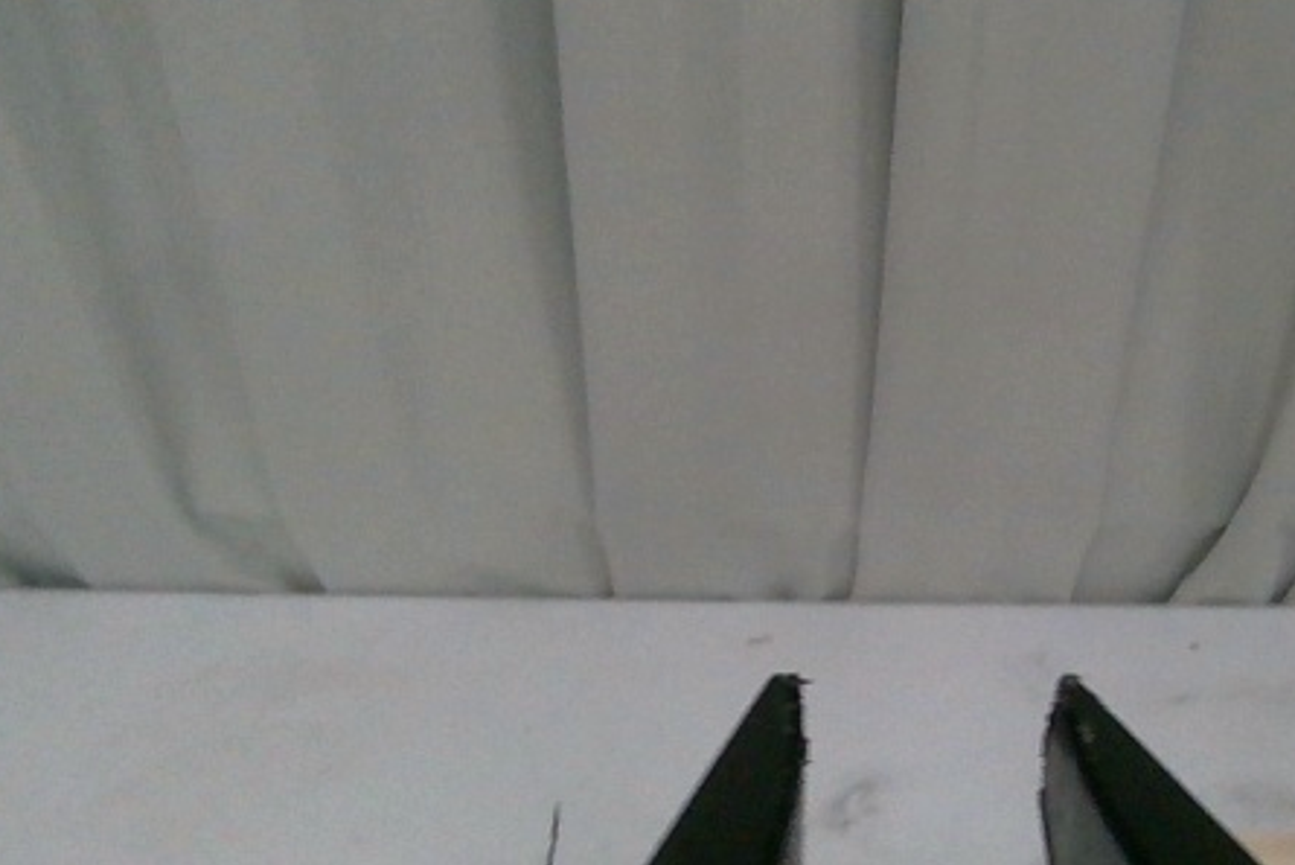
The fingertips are 304 mm off the table.
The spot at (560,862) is 0 mm above the table.
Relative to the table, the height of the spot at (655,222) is 222 mm.
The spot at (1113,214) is 225 mm above the table.
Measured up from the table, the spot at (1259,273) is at 194 mm.
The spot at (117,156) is 242 mm above the table.
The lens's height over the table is 374 mm.
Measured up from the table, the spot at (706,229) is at 219 mm.
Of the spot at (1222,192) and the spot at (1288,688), the spot at (1222,192) is higher.
